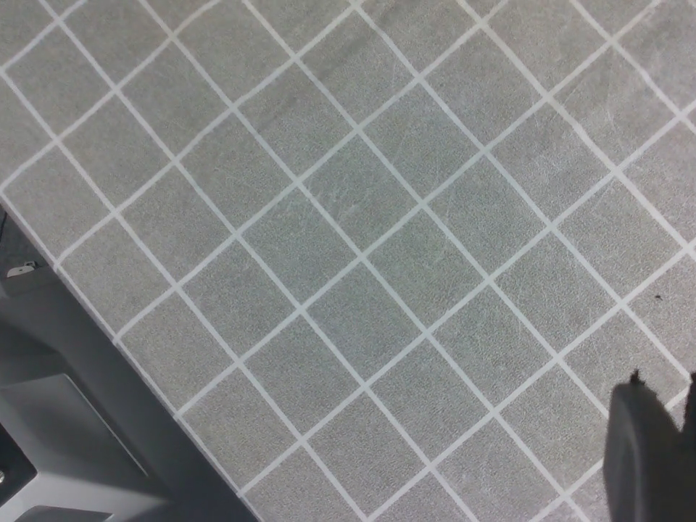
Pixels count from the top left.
The distance between the lens and the surface at (183,82) is 34 centimetres.
Relative to the camera, the surface at (414,463) sits at a depth of 31 centimetres.
The camera's distance to the surface at (659,193) comes out to 30 centimetres.
In this image, the depth of the surface at (415,353) is roughly 31 centimetres.
The surface at (396,180) appears at a camera distance of 32 centimetres.
The surface at (305,48) lies at roughly 33 centimetres from the camera.
The actual distance between the surface at (414,463) and the surface at (659,193) is close to 17 centimetres.
From the viewpoint of this photo, the surface at (357,281) is 32 centimetres away.
